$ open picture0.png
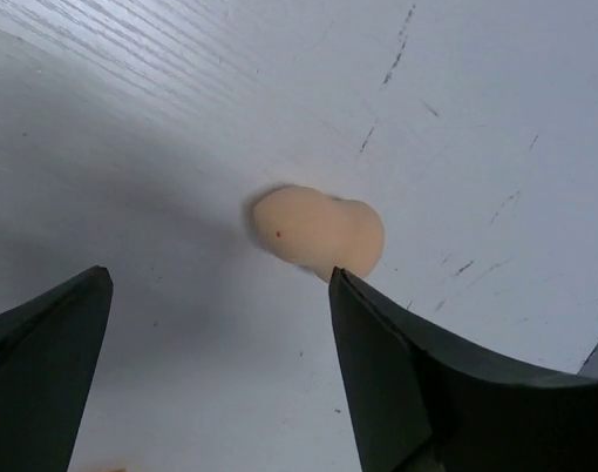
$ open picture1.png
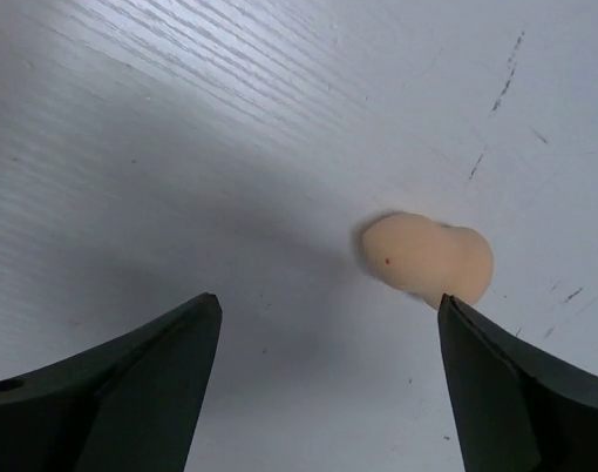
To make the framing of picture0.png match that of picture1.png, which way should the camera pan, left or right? left
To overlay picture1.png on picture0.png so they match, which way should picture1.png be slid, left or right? left
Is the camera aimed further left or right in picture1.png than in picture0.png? left
